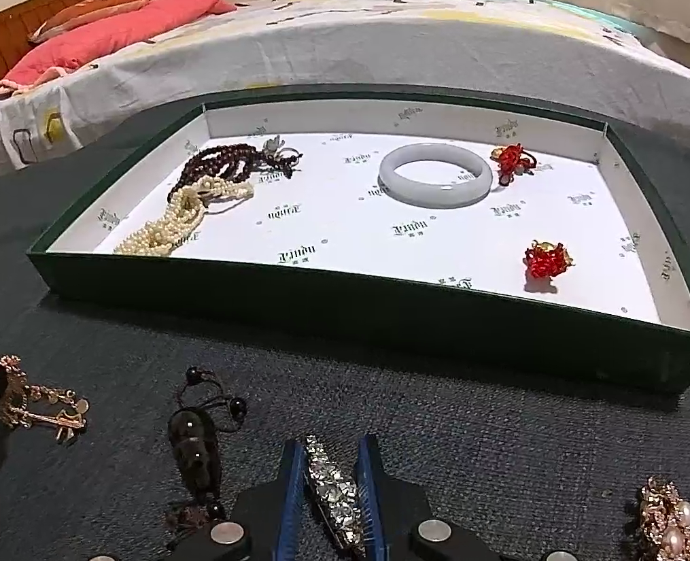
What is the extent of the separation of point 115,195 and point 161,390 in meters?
0.17

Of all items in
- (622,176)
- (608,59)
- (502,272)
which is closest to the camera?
(502,272)

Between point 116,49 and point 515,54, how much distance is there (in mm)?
1163

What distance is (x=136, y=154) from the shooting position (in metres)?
0.27

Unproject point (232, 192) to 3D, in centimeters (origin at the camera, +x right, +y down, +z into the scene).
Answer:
(-6.9, -5.7, 25.3)

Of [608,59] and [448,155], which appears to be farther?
[608,59]

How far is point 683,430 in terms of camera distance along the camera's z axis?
11.6 centimetres

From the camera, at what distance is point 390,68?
479 mm

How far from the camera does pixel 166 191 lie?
0.921ft

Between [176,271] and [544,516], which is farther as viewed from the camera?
[176,271]

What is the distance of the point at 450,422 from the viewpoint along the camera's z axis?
0.434 ft

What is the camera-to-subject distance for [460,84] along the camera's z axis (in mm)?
456

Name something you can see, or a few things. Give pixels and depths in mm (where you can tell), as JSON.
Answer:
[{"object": "pearl necklace", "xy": [176, 219]}, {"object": "rhinestone bar clip", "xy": [336, 498], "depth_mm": 110}, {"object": "white bangle", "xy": [434, 174]}, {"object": "tassel", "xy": [193, 437], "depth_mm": 121}, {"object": "green tray", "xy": [360, 308], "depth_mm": 144}]

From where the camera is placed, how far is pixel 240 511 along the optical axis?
8.0 centimetres

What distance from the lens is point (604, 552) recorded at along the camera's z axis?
3.55 inches

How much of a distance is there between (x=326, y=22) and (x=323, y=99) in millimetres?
282

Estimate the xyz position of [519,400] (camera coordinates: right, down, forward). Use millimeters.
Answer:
(63, 41, 136)

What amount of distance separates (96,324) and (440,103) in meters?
0.27
